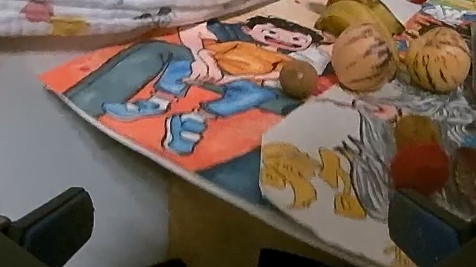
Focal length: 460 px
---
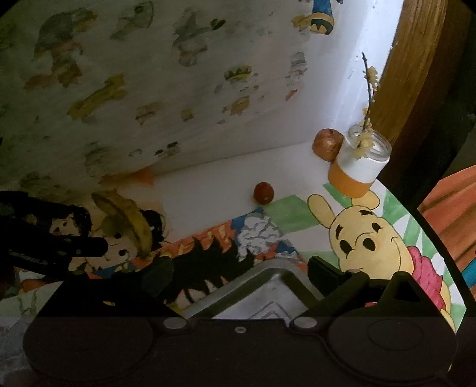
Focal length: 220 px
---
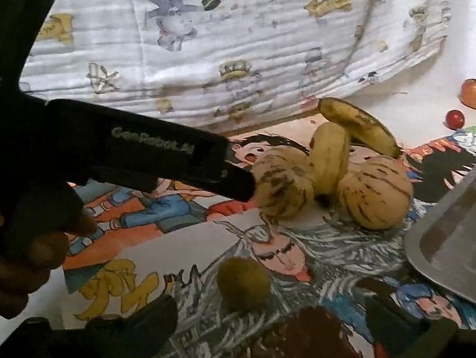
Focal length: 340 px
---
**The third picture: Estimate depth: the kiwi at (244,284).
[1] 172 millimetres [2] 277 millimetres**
[1]

